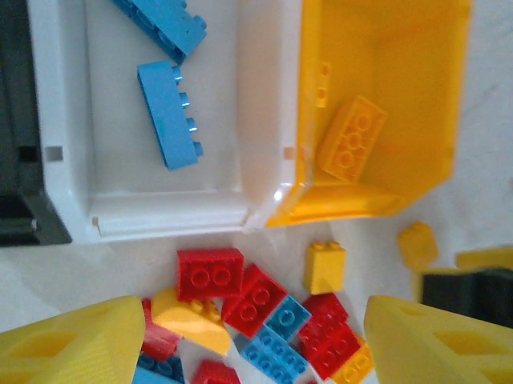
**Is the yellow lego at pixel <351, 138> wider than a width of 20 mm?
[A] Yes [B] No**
A

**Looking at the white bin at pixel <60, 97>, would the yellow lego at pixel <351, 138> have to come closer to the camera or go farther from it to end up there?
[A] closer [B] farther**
A

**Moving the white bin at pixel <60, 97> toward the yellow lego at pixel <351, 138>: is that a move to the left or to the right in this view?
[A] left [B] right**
B

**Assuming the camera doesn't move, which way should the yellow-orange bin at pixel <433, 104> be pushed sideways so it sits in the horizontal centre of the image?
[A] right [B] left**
B

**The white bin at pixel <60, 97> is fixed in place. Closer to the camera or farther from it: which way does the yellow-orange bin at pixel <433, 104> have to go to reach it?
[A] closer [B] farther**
A

